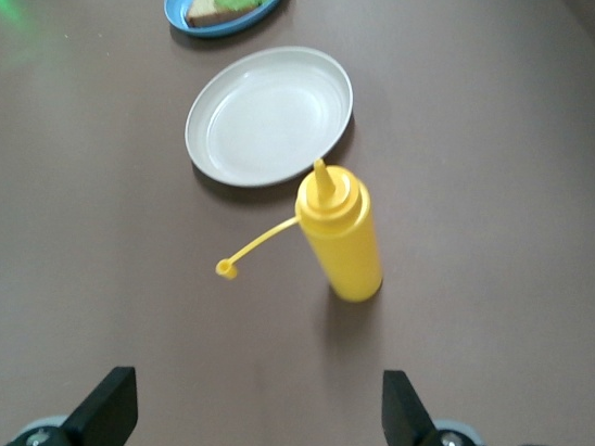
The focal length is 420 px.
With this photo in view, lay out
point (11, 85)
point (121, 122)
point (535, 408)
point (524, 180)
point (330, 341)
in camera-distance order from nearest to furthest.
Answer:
point (535, 408)
point (330, 341)
point (524, 180)
point (121, 122)
point (11, 85)

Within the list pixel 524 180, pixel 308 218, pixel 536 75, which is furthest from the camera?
pixel 536 75

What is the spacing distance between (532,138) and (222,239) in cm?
32.2

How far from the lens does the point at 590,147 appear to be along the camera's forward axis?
1.264ft

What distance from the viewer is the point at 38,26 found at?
2.486ft

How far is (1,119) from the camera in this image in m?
0.650

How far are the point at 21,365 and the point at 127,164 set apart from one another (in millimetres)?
255

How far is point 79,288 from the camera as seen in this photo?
0.457m

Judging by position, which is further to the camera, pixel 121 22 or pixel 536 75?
pixel 121 22

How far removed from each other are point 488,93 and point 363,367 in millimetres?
308

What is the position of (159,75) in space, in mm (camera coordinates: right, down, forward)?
(-199, -212, 599)

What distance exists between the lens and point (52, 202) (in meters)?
0.533

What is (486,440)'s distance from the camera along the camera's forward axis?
299 millimetres

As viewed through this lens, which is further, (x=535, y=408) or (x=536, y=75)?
(x=536, y=75)

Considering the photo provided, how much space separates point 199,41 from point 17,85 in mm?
329

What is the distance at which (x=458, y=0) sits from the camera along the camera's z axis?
51.7 centimetres

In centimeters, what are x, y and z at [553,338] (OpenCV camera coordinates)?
(19.5, 8.8, 32.0)

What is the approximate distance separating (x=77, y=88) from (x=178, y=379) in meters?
0.489

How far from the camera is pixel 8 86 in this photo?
27.19 inches

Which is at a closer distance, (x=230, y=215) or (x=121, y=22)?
(x=230, y=215)

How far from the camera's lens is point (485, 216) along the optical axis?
380 mm

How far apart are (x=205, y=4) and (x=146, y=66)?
12.6 centimetres

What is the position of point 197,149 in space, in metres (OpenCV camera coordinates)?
(-0.117, -0.086, 0.488)
